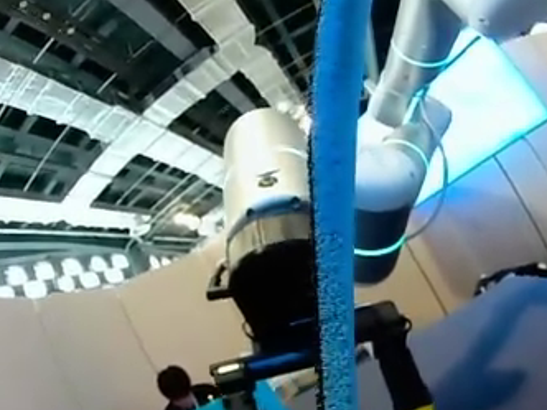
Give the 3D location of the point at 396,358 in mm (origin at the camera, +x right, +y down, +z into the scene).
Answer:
(75, 94, 191)

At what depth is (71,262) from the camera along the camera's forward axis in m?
5.58

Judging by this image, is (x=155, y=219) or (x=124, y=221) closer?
(x=124, y=221)

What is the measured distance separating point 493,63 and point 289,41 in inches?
204.75

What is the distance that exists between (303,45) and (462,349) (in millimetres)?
6602

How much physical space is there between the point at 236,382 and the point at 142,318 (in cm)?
247.6

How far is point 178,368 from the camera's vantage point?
1.79 metres

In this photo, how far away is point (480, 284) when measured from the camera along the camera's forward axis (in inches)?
58.64

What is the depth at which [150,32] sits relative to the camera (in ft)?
14.50

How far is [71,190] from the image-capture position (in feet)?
16.86

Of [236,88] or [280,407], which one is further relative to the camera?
[236,88]

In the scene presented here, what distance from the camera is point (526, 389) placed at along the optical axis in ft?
0.89

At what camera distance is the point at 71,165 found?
5.19 m

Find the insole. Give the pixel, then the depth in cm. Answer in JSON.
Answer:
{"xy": [340, 214], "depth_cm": 5.7}

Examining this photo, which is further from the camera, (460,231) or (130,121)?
(130,121)

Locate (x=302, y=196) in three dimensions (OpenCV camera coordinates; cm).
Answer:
(2.2, -0.6, 26.7)

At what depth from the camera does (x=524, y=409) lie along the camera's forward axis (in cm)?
23.9

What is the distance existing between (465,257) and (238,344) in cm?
179.5
